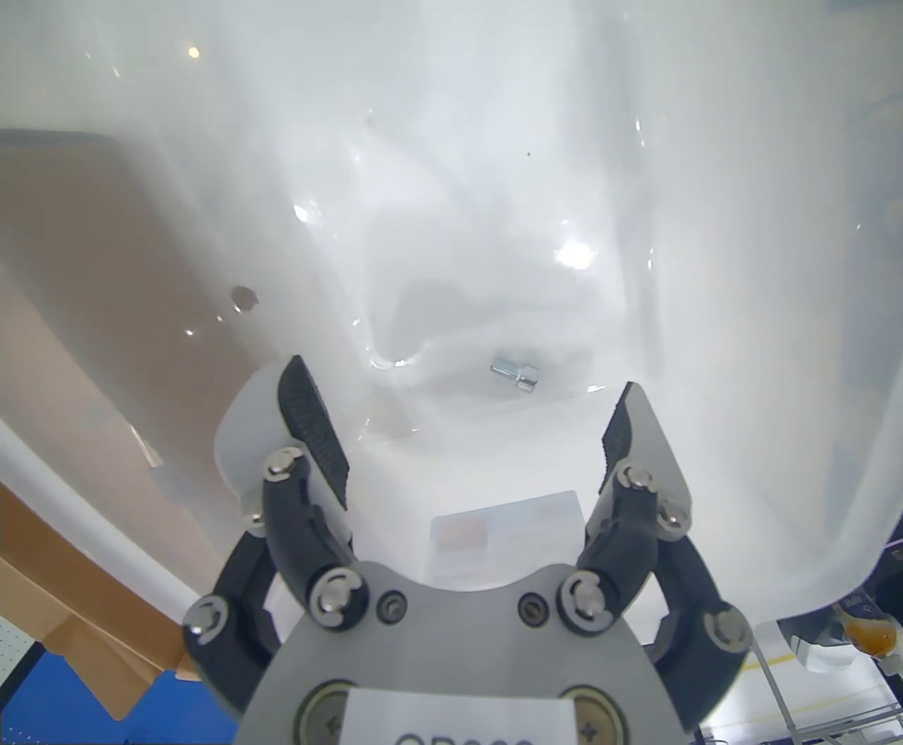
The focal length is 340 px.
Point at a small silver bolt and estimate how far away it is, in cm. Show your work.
Position in the image: (515, 373)
Opposite edges: (490, 366), (537, 382)
Size in the image = sqrt((537 - 490)^2 + (382 - 366)^2) = 50 px
Physical size ≈ 2.4 cm
Depth = focal length * physical size / size in the image = 340 * 2.4 / 50 = 16.3 cm
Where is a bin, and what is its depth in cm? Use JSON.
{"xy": [635, 212], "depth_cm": 12.5}
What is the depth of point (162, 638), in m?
0.260
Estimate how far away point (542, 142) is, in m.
0.116
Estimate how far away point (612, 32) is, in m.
0.098
